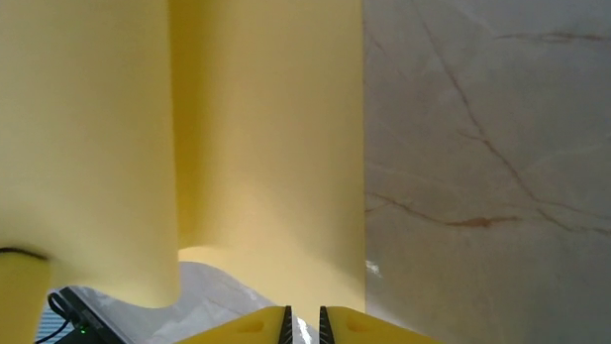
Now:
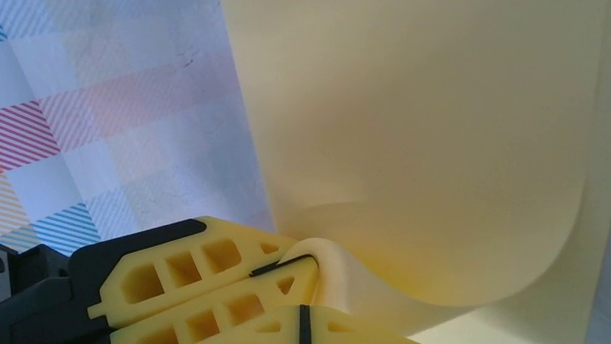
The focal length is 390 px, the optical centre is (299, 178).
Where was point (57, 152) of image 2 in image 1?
out of view
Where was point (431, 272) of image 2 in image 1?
[238, 10]
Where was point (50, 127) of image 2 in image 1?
out of view
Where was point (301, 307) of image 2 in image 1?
on the gripper
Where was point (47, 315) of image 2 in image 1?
out of view
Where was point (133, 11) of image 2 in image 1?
out of view
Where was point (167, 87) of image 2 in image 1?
out of view
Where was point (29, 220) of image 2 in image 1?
out of view
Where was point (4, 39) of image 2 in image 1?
out of view
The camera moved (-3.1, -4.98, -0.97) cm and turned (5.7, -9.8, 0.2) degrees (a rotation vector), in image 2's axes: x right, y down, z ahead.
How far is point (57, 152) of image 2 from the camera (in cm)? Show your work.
In image 1: out of view, so can't triangulate
Depth by eye ≈ 61.5 cm
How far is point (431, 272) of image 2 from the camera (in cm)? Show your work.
In image 1: (238, 10)
Lens distortion: small
Without the rotation = (238, 10) rotated by (-5.7, 9.8, -0.2) degrees = (306, 56)
Shift in y = 56 − 272 = -216 px
Pixels from centre = 56 − 178 = -122 px
Depth = (focal length × move down − pixels from centre × move ahead) ÷ shift = (390 × (-4.98) − (-122) × (-0.97)) ÷ (-216) = (-1942.2 − 118.34) ÷ (-216) = -2060.54 ÷ (-216) = 9.5 cm
